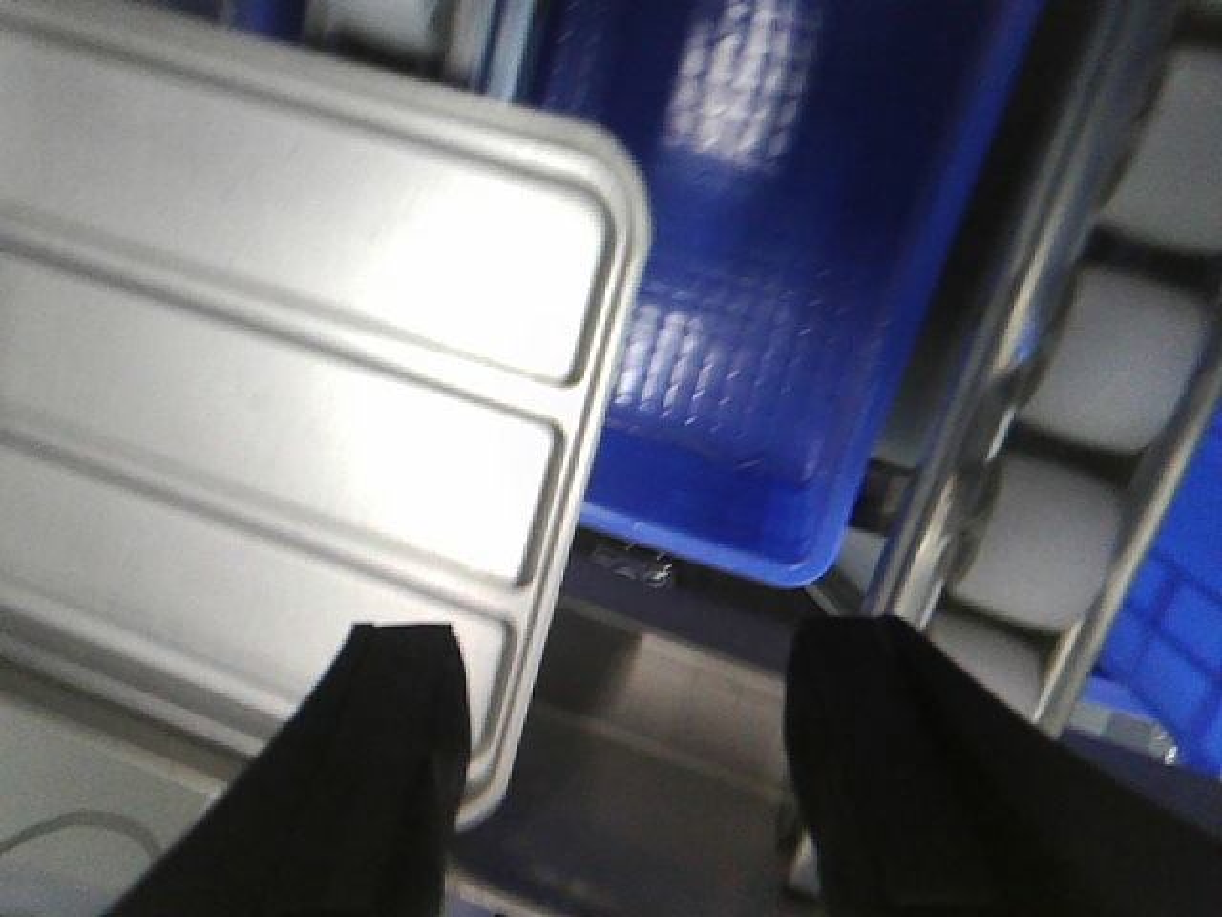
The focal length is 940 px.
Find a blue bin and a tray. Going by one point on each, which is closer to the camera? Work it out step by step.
Blue bin: pixel (762, 344), depth: about 69.8 cm
Tray: pixel (268, 381), depth: about 20.4 cm
Depths: 20.4 < 69.8
Closer to the camera: tray
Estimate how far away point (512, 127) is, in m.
0.177
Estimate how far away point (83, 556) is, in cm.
22.1
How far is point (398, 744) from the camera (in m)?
0.085
